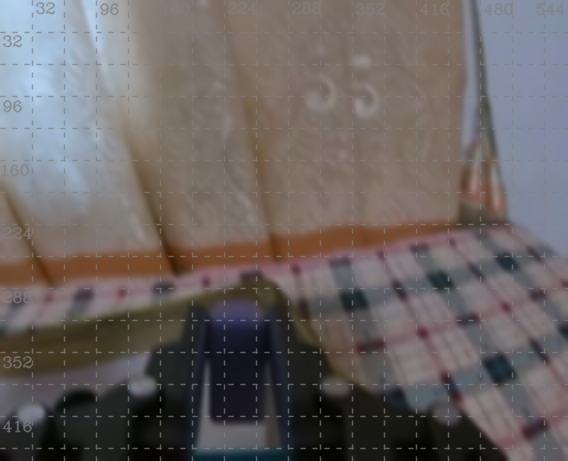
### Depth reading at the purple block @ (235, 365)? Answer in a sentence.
I'd say 11.1 cm.

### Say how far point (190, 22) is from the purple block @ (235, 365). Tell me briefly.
Just about 24.9 cm.

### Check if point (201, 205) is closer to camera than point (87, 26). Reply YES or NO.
NO

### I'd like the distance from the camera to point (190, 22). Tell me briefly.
Somewhere near 24.4 cm.

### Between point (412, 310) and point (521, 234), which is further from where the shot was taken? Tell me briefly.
Looks like point (521, 234).

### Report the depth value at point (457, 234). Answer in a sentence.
Its depth is about 37.0 cm.

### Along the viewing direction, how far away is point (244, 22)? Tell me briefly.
Estimated at 24.6 cm.

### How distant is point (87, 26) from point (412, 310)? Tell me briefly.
Around 34.9 cm, point to point.

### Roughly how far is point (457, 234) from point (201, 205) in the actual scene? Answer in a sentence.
I'd say 26.9 cm.

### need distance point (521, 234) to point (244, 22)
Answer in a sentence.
It's about 36.1 cm.

